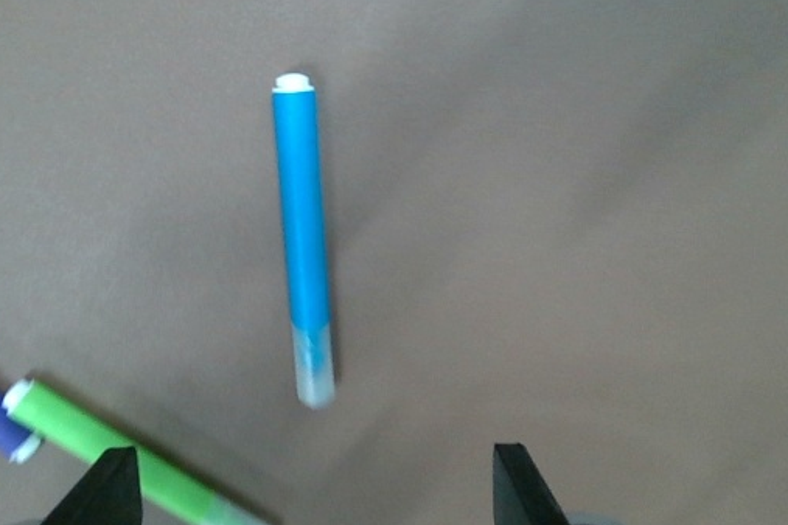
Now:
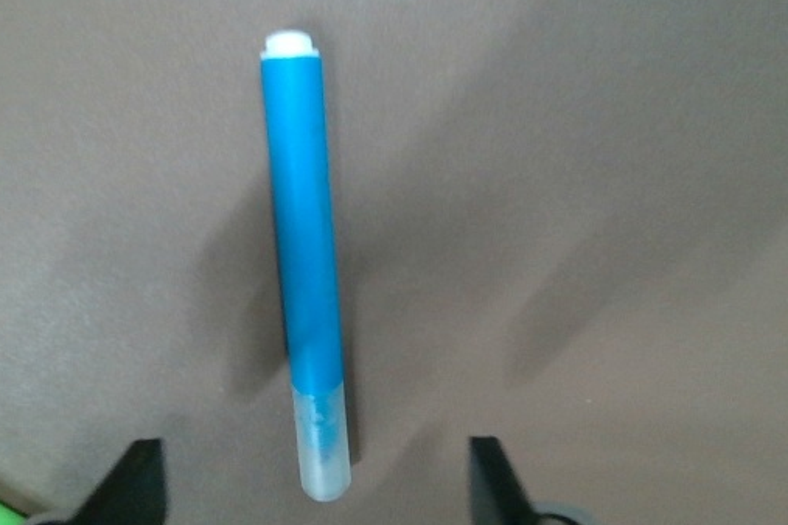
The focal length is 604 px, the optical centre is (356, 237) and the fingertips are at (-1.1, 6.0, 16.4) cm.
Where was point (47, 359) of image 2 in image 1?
[114, 304]
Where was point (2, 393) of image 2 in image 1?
[81, 328]
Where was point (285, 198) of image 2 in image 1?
[288, 195]
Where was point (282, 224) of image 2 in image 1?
[286, 214]
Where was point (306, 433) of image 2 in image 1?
[301, 357]
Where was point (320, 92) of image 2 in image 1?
[314, 116]
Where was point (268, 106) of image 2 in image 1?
[277, 126]
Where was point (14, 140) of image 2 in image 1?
[95, 146]
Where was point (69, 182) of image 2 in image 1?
[133, 176]
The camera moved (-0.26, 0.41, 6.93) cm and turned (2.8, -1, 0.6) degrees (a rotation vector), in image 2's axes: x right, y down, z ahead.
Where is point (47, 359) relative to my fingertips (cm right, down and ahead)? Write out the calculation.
In image 1: (114, 304)
Lens distortion: small
Without the rotation = (114, 304) rotated by (-2.8, 1, -0.6) degrees = (125, 336)
Disparity in x = 125 − 47 = 78 px
Pixels from centre = 125 − 356 = -231 px
Depth = (focal length × move right − pixels from centre × move ahead) ÷ disparity = (604 × (-0.26) − (-231) × 6.93) ÷ 78 = (-157.04 − (-1600.83)) ÷ 78 = 1443.79 ÷ 78 = 18.5 cm
Right of the camera = (x − centre x) × depth ÷ focal length = (47 − 356) × 18.5 ÷ 604 = -9.5 cm
Down from the camera = (y − centre y) × depth ÷ focal length = (359 − 237) × 18.5 ÷ 604 = 3.7 cm
Offset = (right, down, depth) − fingertips = (-9.5, 3.7, 18.5) − (-1.1, 6.0, 16.4) = (-8.4, -2.3, 2.1) cm
If I closed now, would that point be between the fingertips? no
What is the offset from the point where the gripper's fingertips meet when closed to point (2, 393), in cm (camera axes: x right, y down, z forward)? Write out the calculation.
In image 1: (81, 328)
Lens distortion: small
Without the rotation = (81, 328) rotated by (-2.8, 1, -0.6) degrees = (92, 360)
Disparity in x = 92 − 2 = 90 px
Pixels from centre = 92 − 356 = -264 px
Depth = (focal length × move right − pixels from centre × move ahead) ÷ disparity = (604 × (-0.26) − (-264) × 6.93) ÷ 90 = (-157.04 − (-1829.52)) ÷ 90 = 1672.48 ÷ 90 = 18.6 cm
Right of the camera = (x − centre x) × depth ÷ focal length = (2 − 356) × 18.6 ÷ 604 = -10.9 cm
Down from the camera = (y − centre y) × depth ÷ focal length = (393 − 237) × 18.6 ÷ 604 = 4.8 cm
Offset = (right, down, depth) − fingertips = (-10.9, 4.8, 18.6) − (-1.1, 6.0, 16.4) = (-9.8, -1.2, 2.2) cm
If I closed now, would that point be between the fingertips? no
